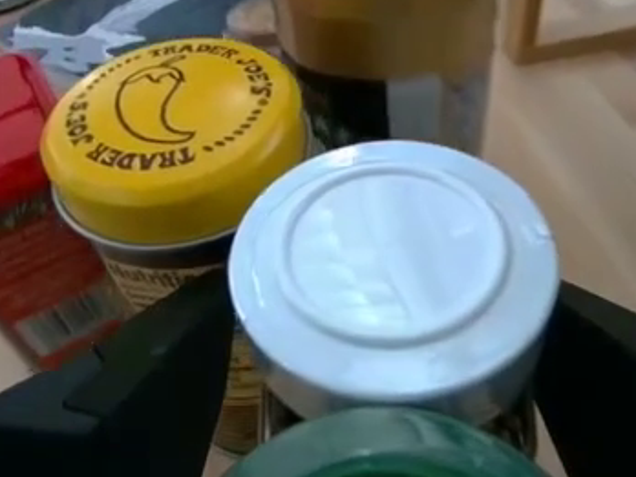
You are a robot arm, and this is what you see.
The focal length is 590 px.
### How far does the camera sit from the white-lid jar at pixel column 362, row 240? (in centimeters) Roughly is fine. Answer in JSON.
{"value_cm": 8}

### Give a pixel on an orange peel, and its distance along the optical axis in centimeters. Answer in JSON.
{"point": null, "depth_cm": null}

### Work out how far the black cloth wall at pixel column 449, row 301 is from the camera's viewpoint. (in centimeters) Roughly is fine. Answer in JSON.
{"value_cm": null}

